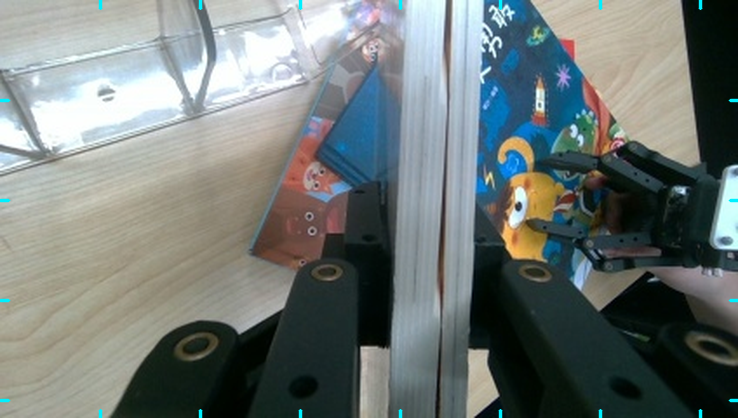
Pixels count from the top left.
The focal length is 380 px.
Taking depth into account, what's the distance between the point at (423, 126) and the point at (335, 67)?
Around 7.8 inches.

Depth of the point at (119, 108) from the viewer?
Around 8.3 inches.

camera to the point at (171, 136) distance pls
Around 8.8 inches.

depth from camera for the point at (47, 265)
Around 7.9 inches.

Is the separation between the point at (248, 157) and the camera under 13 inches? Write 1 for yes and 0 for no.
1

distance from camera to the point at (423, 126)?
Around 2.7 inches.

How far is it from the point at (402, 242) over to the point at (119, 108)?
Around 8.4 inches.

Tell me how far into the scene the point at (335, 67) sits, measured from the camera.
Around 9.8 inches.

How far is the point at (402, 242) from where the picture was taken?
Around 2.8 inches.

